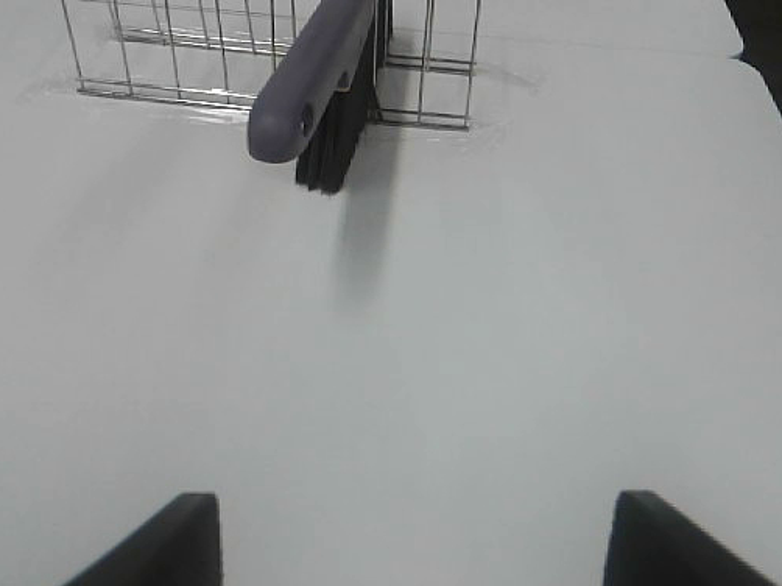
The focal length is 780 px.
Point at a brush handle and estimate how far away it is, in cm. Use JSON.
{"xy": [318, 63], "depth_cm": 41.3}
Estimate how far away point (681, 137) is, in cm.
60.8
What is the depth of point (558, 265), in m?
0.508
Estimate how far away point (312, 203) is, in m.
0.528
